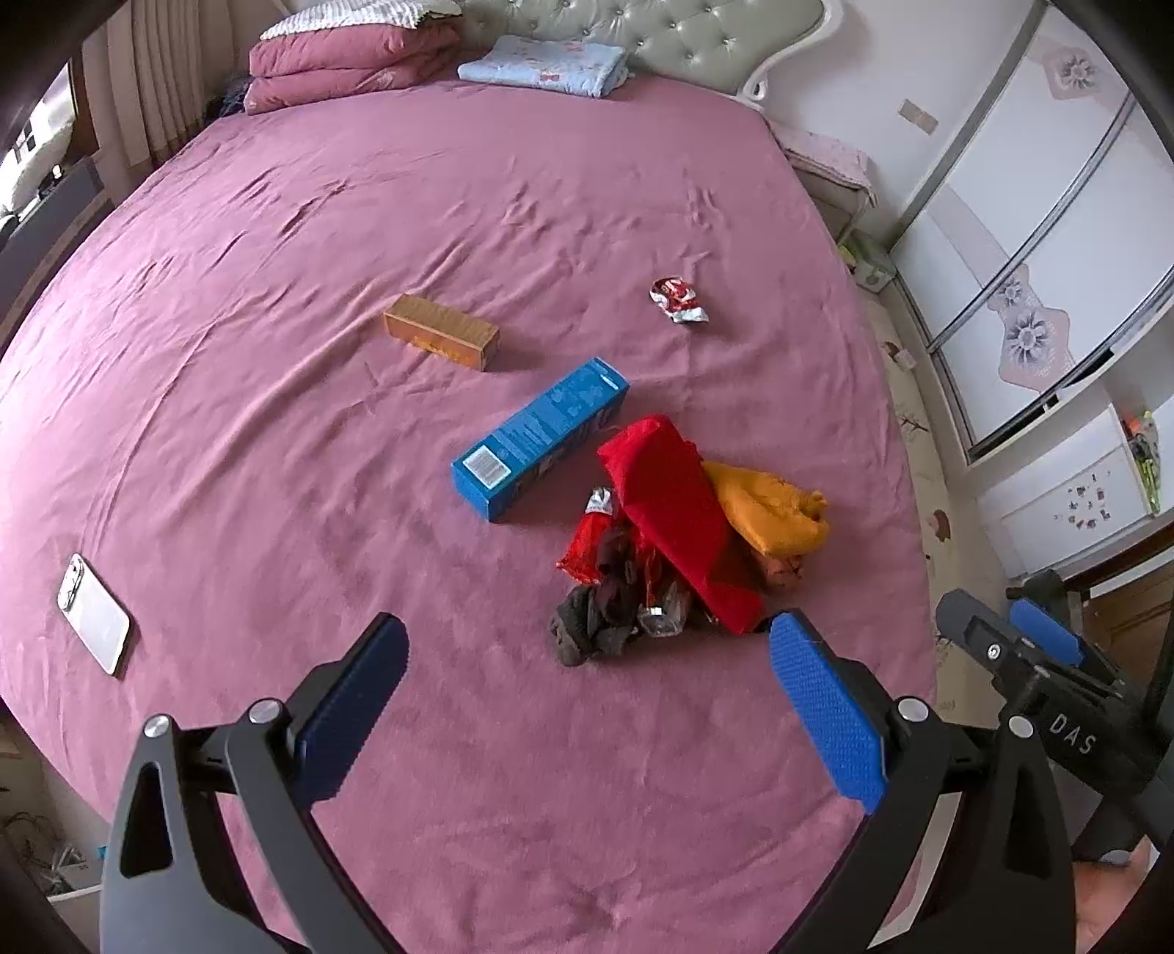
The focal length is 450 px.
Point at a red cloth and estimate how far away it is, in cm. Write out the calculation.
Location: (662, 485)
Opposite edges: (633, 422), (727, 626)
Apparent size = √((727 - 633)² + (626 - 422)²) = 225 px
Actual size ≈ 17.9 cm
Distance from the camera = focal length × actual size / apparent size = 450 × 17.9 / 225 = 35.8 cm
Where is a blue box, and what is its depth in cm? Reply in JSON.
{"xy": [495, 472], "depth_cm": 35.1}
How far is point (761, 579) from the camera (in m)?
0.39
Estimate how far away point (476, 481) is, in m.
0.34
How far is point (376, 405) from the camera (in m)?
0.41
